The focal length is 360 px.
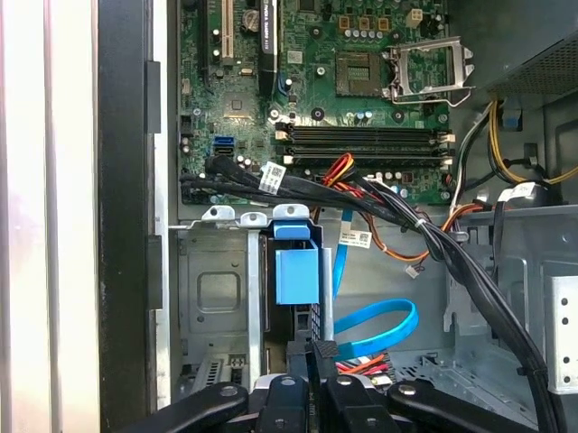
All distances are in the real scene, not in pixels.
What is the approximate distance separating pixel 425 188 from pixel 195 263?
0.218 metres

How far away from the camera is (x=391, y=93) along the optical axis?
0.321 m

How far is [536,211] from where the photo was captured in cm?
22.8

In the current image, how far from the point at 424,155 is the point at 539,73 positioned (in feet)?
0.332

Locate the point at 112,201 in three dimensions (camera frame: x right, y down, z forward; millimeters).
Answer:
(-71, -8, 146)

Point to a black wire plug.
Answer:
(359, 346)

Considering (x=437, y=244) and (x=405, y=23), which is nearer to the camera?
(x=437, y=244)

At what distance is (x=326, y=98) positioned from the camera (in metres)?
0.319

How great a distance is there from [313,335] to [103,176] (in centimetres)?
12.1

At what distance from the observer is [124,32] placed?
14.8 centimetres

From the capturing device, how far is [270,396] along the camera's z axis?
0.348ft

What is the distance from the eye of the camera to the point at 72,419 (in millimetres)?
305

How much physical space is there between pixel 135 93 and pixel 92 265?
21.4cm

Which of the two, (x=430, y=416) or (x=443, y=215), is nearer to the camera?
(x=430, y=416)

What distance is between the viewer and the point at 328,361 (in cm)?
13.6

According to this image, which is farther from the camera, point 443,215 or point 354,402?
point 443,215

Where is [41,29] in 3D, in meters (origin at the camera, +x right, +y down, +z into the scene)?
(-0.214, -0.167, 0.309)

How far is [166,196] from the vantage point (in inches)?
6.10
